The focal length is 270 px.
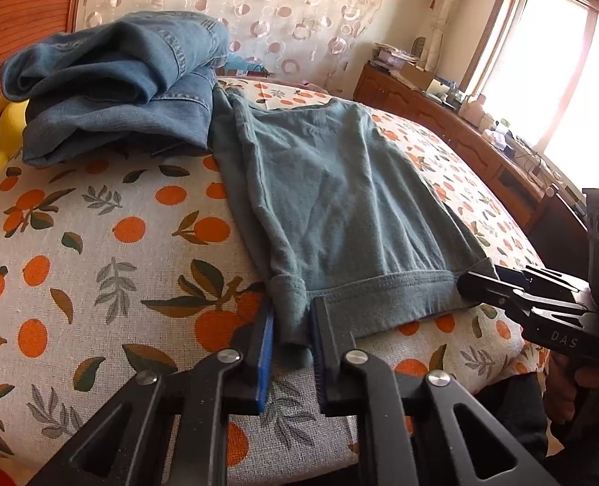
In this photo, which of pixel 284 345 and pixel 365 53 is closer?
pixel 284 345

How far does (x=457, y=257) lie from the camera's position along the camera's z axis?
20.0 cm

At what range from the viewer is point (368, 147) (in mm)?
275

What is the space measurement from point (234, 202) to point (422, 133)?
47.0 cm

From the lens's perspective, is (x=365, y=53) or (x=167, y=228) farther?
(x=365, y=53)

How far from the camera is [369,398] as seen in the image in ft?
0.19

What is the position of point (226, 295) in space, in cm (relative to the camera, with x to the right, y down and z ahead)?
(-3.6, 2.6, 12.8)

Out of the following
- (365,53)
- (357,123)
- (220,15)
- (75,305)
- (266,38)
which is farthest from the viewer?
(365,53)

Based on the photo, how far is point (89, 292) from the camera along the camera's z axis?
0.10 m

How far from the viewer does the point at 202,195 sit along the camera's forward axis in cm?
17.0

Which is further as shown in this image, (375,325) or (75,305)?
(375,325)

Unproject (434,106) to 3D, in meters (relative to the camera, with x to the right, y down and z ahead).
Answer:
(0.867, -0.865, 1.401)

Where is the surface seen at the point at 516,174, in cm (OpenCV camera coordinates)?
(109.3, -34.0, 98.8)

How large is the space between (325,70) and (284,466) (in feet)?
7.60

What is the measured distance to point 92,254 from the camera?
114 mm

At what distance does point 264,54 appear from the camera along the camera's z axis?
1647 mm

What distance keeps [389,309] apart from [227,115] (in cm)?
20.8

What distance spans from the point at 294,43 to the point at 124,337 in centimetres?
218.5

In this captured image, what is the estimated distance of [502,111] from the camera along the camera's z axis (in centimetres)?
124.1

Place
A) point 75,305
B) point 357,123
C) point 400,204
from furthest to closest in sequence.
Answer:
point 357,123 → point 400,204 → point 75,305

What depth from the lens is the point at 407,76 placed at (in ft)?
5.17

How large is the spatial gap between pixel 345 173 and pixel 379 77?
2.11 m

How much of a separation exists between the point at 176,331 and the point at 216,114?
0.20 m
